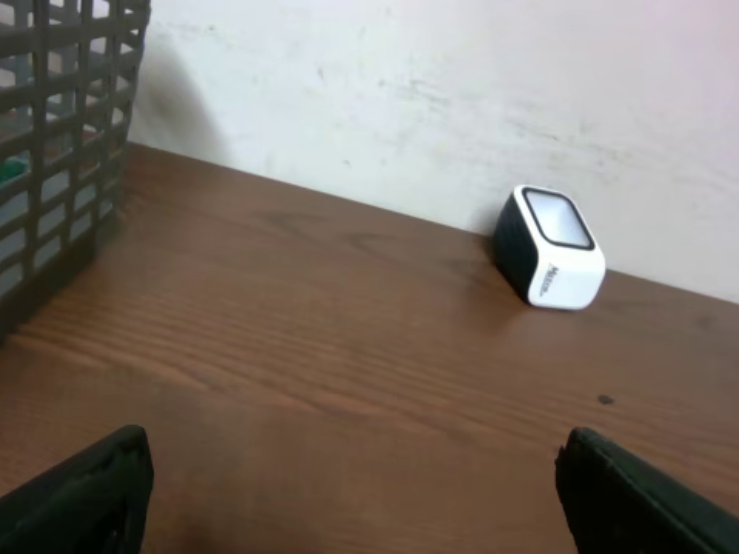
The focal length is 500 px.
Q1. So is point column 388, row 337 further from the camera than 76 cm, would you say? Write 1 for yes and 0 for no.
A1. 0

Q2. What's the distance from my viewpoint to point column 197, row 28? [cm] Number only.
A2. 52.5

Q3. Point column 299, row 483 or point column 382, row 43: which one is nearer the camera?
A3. point column 299, row 483

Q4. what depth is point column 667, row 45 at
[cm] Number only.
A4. 53.8

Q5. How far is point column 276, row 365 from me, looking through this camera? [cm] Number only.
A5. 34.6

